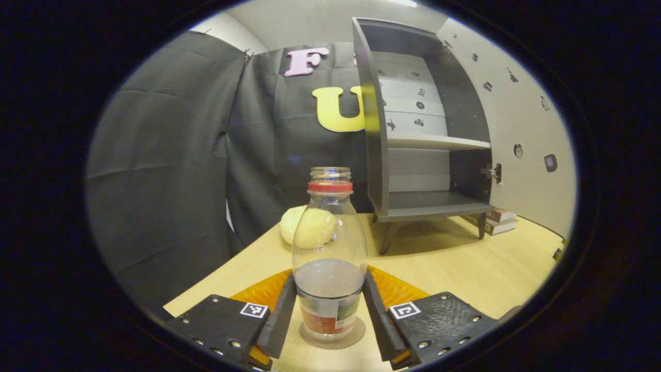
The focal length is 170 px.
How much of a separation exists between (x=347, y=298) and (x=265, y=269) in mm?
383

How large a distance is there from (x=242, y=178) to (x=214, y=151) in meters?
0.239

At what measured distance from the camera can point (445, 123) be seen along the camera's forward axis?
56.5cm

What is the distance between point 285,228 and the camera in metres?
0.524

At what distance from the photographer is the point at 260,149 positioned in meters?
0.803

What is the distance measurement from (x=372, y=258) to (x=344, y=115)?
29.60 inches

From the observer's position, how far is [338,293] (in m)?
0.095

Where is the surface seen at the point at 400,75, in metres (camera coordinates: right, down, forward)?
(0.346, -0.624, 0.553)

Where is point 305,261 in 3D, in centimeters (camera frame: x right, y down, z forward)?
(-1.6, 5.5, 10.2)

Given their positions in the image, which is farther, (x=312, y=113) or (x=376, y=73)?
(x=312, y=113)

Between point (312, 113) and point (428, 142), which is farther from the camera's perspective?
point (312, 113)

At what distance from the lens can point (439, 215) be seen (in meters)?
0.360

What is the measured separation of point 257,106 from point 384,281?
104.4 cm

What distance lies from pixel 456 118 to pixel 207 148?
117.1cm

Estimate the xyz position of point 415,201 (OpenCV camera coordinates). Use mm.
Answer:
(282, 44, 483)

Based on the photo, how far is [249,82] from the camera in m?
0.766

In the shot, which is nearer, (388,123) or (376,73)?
(376,73)

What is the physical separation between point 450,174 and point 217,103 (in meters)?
1.282

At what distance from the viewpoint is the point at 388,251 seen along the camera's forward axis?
1.510 feet

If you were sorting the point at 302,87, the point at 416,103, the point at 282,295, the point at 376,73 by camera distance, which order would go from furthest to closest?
the point at 302,87 → the point at 416,103 → the point at 376,73 → the point at 282,295

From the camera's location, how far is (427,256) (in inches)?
15.57

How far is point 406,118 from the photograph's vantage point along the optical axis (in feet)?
1.939

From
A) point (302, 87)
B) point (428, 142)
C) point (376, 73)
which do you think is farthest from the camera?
point (302, 87)
